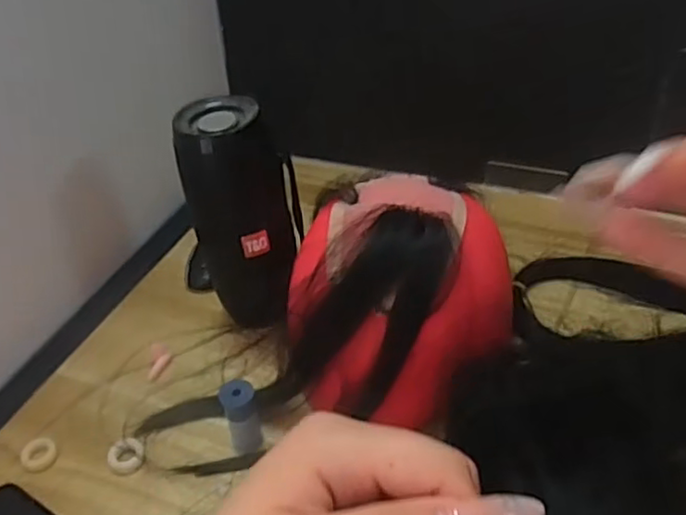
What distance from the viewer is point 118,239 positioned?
0.592 metres

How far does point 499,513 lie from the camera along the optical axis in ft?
0.610

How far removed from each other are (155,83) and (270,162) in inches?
8.14

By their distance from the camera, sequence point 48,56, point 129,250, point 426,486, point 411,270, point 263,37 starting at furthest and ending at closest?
point 263,37 → point 129,250 → point 48,56 → point 411,270 → point 426,486

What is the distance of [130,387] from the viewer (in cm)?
48.7

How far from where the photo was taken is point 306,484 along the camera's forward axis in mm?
193

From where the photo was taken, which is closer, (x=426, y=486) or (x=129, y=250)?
(x=426, y=486)

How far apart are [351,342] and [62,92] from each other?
346mm

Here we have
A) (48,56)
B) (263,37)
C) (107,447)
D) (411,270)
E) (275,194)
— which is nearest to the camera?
(411,270)

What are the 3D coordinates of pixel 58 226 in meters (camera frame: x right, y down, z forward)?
(-0.239, -0.026, 0.544)

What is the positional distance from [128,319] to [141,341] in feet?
0.104

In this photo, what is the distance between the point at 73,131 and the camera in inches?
22.00

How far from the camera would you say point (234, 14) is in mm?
664

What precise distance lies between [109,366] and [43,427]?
65mm

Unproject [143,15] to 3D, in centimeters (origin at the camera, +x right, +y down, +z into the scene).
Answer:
(-18.4, -22.3, 59.7)

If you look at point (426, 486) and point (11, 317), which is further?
point (11, 317)

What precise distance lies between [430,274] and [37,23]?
0.389 meters

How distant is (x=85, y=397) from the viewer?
479 millimetres

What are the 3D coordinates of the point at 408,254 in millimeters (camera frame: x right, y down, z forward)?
(41, -2, 402)

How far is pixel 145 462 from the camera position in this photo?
0.430m

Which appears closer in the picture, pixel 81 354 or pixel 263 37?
pixel 81 354

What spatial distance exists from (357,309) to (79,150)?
317mm

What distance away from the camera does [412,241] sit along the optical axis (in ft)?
1.330
